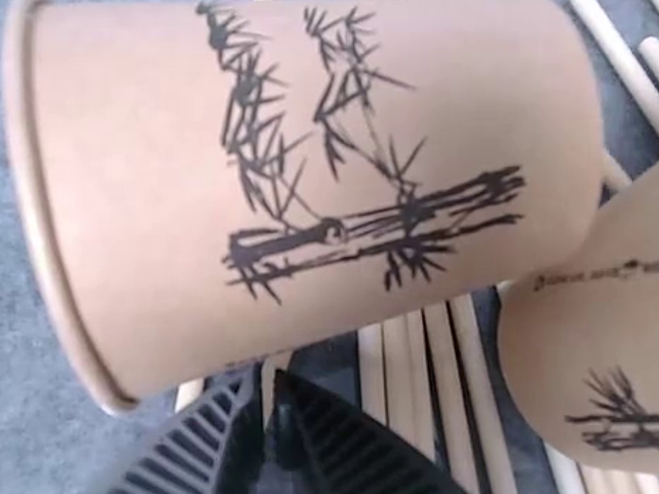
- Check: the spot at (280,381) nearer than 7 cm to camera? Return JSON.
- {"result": false}
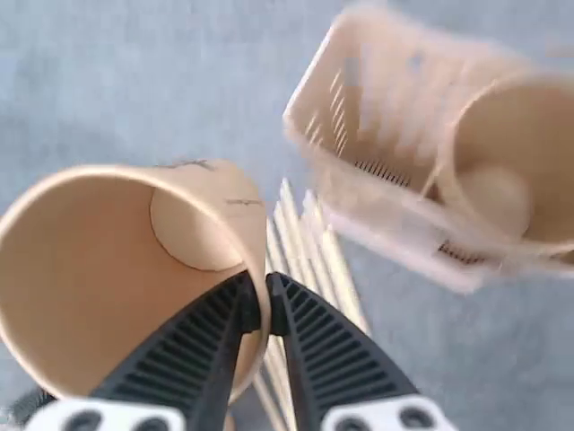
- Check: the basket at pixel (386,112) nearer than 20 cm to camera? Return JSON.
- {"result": false}
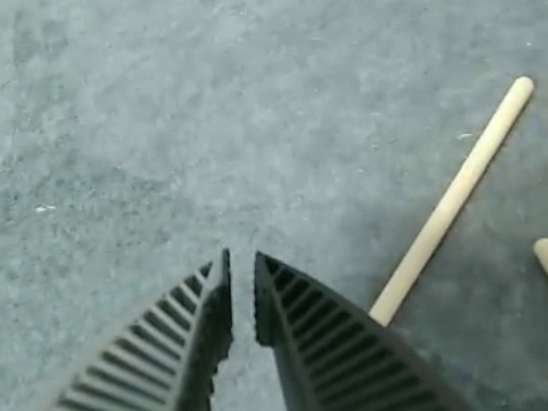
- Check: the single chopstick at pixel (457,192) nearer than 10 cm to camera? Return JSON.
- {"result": false}
